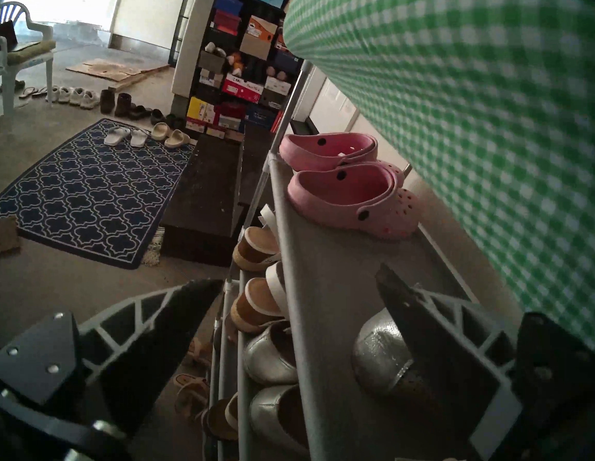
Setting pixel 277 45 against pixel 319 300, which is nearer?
pixel 319 300

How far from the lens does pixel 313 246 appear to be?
0.939ft

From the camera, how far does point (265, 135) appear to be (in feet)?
5.15

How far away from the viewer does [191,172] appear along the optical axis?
1.26 meters

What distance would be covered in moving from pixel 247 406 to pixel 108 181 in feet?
4.49

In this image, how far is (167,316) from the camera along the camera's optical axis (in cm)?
7.7

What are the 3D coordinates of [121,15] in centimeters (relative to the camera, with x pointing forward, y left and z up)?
(298.6, 278.5, 333.5)

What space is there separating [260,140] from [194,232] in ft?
2.48

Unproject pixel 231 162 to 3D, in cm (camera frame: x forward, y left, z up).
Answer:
(152.5, 40.8, 41.8)

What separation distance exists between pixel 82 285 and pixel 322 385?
983 mm

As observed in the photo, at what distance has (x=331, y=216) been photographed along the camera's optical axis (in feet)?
1.06

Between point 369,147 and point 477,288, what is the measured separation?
0.878ft

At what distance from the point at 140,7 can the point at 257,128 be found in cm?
376.4

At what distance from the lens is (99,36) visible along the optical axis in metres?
3.08

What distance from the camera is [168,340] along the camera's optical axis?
0.255 ft

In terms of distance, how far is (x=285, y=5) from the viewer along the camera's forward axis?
1435mm

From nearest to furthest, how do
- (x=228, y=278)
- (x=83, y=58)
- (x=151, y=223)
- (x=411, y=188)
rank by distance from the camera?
(x=411, y=188) → (x=228, y=278) → (x=151, y=223) → (x=83, y=58)

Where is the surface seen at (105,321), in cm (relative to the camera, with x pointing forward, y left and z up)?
(6.6, 5.6, -2.7)

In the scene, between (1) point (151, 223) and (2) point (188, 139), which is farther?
(2) point (188, 139)

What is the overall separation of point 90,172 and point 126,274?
0.71 meters

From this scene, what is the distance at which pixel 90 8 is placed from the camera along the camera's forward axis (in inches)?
107.70

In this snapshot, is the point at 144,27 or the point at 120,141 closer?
the point at 120,141

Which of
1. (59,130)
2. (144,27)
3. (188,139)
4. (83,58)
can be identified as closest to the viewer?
(59,130)
